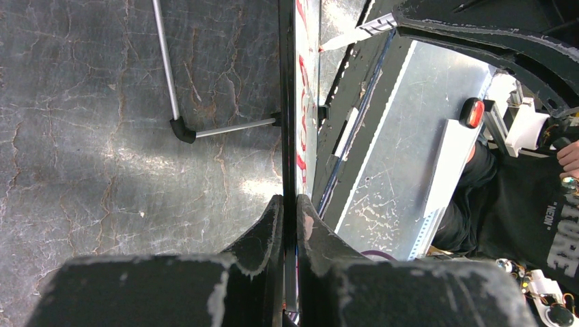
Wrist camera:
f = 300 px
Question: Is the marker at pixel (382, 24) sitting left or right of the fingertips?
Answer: right

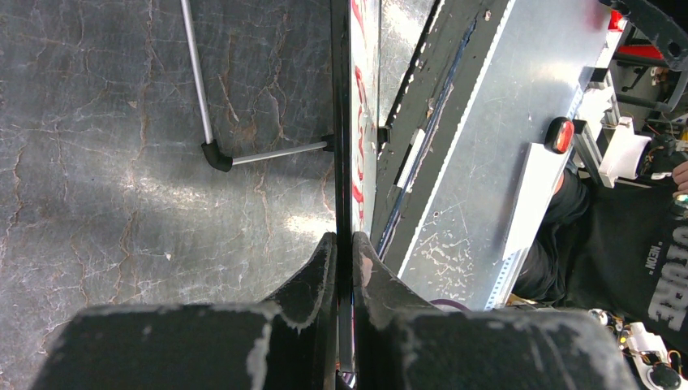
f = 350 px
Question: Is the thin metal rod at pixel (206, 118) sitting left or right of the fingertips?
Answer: left

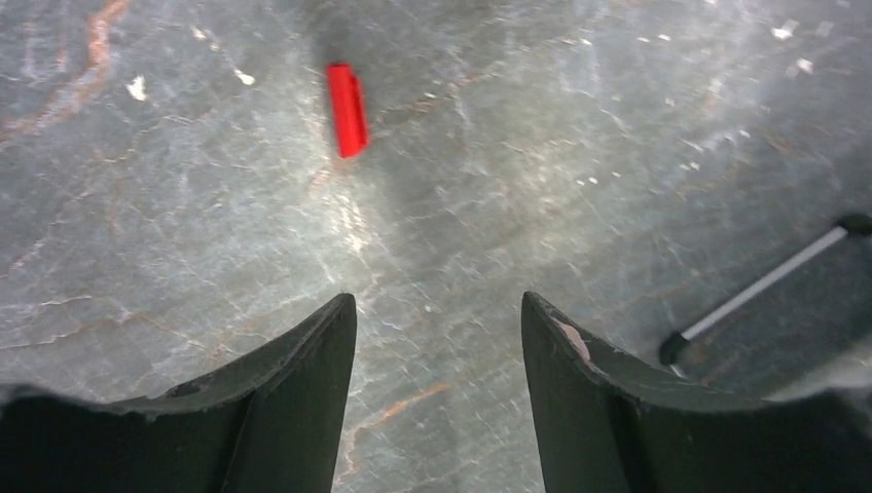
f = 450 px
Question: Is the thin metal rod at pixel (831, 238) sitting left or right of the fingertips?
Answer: right

